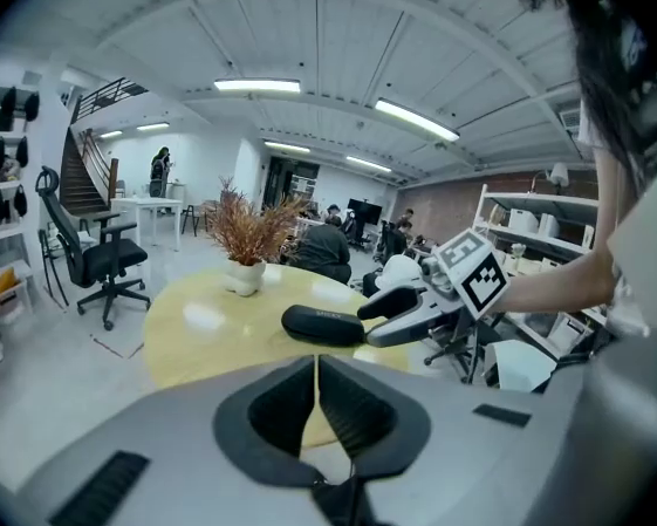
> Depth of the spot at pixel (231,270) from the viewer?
0.374m.
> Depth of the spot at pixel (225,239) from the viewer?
0.345m.
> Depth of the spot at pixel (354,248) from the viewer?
5.040m.
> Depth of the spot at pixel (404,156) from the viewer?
3.805m.
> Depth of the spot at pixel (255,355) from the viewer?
0.245m.
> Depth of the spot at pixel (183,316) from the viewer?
0.260m.
